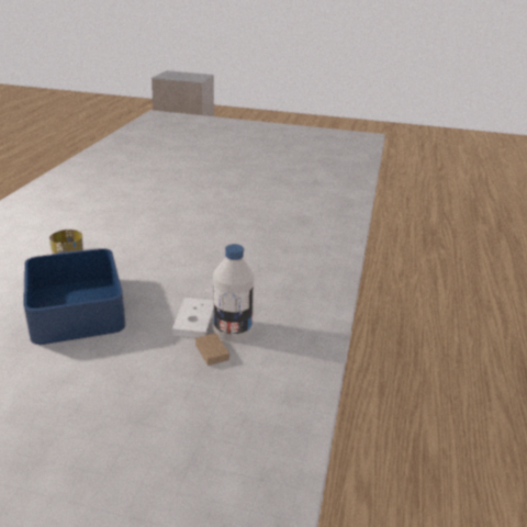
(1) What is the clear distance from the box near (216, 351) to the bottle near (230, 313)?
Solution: 6mm
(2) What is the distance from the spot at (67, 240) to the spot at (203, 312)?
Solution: 381mm
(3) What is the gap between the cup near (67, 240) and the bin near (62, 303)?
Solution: 73mm
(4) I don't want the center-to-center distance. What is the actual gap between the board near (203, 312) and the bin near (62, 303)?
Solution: 84mm
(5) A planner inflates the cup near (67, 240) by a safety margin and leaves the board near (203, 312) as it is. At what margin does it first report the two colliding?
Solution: 270mm
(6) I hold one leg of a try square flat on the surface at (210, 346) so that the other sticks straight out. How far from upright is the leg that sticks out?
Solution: 0°
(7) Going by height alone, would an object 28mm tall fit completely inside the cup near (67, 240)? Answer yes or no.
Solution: yes
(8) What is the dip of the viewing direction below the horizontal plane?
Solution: 29°
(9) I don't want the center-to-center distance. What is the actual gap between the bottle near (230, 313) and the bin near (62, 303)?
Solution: 149mm
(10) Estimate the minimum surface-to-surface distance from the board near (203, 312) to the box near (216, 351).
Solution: 9mm
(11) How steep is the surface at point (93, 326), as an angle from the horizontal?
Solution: 90°
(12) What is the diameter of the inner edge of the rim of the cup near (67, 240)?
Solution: 64mm
